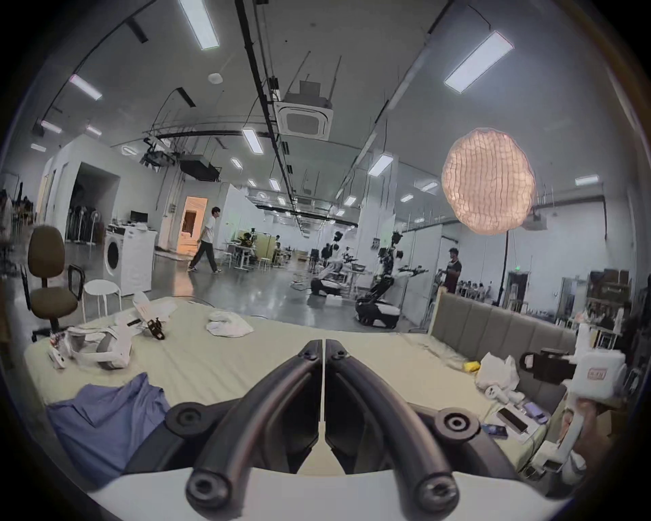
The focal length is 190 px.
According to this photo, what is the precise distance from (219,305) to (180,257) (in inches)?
162.00

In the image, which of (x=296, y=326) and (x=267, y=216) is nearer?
(x=296, y=326)

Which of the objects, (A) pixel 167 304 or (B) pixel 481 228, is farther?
(B) pixel 481 228

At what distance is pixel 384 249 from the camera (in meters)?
2.988

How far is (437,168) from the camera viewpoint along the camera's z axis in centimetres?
593.3

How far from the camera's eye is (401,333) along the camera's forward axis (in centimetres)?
126.0

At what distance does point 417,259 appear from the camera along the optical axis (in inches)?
132.62

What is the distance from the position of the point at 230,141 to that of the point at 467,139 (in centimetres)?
742.3

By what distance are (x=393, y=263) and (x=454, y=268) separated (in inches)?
89.17

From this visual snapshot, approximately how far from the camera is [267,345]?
817 mm

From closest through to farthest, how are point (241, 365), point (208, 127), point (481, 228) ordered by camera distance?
point (241, 365) < point (481, 228) < point (208, 127)

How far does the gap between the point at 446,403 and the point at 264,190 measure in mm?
8640

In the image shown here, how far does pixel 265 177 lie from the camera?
7.260 m

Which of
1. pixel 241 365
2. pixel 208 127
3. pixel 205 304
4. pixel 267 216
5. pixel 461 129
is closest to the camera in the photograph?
pixel 241 365

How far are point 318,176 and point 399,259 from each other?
6662 millimetres

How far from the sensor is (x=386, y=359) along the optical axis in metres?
0.864

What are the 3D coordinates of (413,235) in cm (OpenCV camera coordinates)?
(181.0, -53.0, 368.9)

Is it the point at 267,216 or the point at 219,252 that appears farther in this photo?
the point at 267,216

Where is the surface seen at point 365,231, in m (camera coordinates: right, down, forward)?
(1.312, -0.996, 6.301)

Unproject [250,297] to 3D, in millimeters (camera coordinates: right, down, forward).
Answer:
(-1347, 642, 3216)

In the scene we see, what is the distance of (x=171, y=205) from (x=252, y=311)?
20.644 ft

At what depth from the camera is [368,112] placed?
4.182m

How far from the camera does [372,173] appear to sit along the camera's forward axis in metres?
4.886
